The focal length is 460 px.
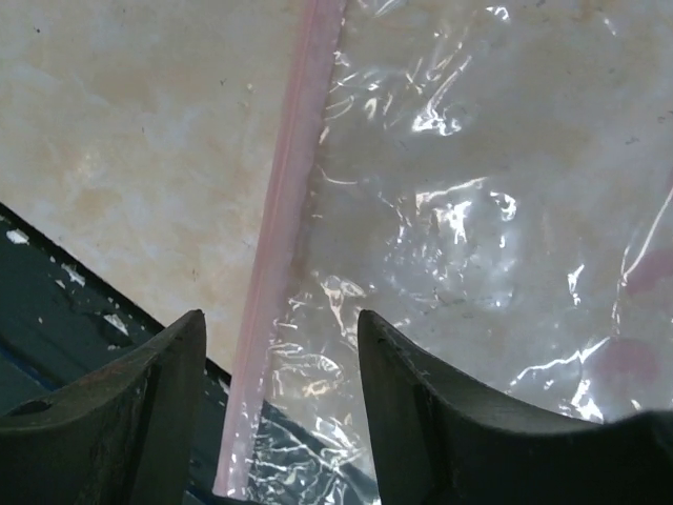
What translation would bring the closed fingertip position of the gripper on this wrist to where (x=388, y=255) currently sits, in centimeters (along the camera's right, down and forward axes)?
(4.0, -2.0, 4.8)

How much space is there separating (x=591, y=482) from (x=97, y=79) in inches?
8.23

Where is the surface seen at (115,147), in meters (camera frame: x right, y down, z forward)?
(-0.097, -0.046, 0.190)

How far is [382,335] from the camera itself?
0.12 m

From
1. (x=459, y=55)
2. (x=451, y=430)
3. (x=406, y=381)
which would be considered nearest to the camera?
(x=451, y=430)

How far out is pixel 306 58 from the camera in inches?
6.96

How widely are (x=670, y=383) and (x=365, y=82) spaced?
17.8cm

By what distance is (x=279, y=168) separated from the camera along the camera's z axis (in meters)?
0.19

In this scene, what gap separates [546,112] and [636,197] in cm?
4.8

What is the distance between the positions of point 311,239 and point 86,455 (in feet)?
0.47

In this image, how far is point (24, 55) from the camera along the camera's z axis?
0.595 feet

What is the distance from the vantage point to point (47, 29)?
0.585ft

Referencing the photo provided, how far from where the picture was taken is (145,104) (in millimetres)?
184

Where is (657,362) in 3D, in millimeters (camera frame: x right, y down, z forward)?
(133, 46, 201)

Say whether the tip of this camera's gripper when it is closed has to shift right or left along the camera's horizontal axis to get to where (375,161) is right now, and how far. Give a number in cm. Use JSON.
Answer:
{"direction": "right", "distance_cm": 3.4}

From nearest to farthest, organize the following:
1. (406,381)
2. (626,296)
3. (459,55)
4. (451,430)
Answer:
(451,430)
(406,381)
(459,55)
(626,296)

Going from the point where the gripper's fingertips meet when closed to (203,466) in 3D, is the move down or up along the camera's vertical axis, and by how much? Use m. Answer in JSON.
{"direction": "down", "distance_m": 0.088}

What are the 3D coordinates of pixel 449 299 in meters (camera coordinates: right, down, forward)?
(0.047, 0.020, 0.199)

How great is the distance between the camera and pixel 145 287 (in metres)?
0.21

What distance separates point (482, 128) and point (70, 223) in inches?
7.21

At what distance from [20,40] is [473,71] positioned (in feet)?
0.61

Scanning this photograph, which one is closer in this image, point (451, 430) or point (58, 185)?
point (451, 430)

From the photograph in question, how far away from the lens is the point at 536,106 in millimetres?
177

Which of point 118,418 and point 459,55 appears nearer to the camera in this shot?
point 118,418

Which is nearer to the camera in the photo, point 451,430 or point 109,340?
point 451,430

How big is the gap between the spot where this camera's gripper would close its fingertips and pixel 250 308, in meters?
0.06

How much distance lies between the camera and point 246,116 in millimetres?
184
